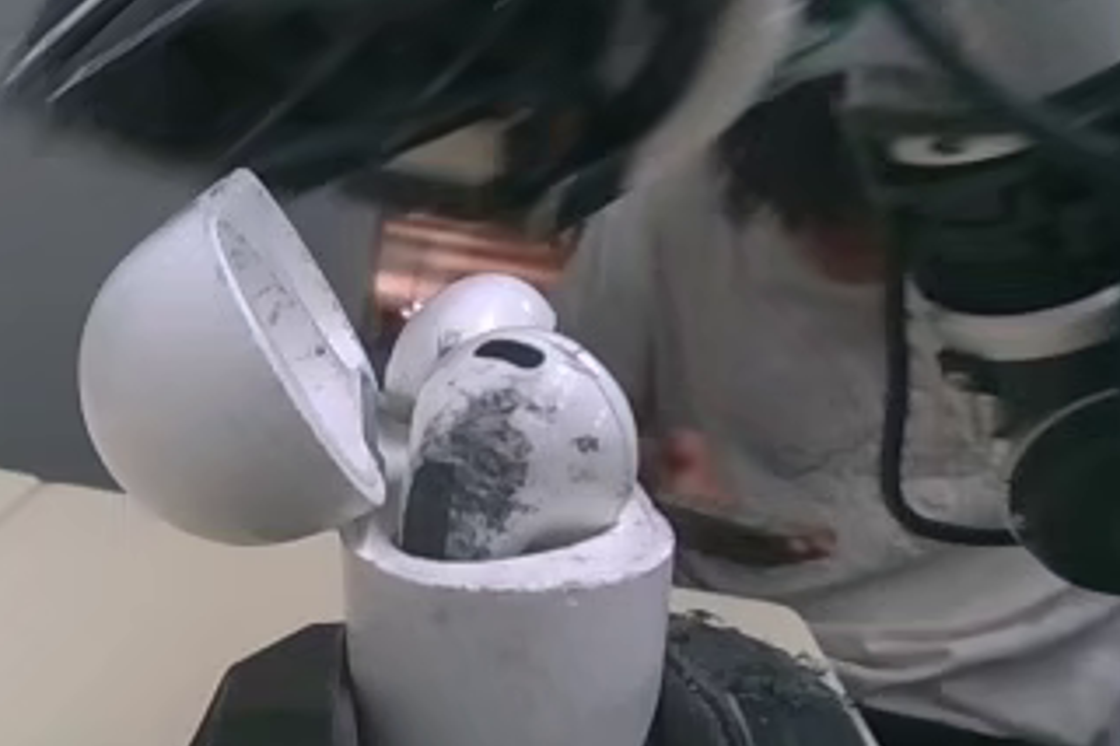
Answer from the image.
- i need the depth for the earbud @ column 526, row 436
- around 3.1in
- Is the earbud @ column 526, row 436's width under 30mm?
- yes
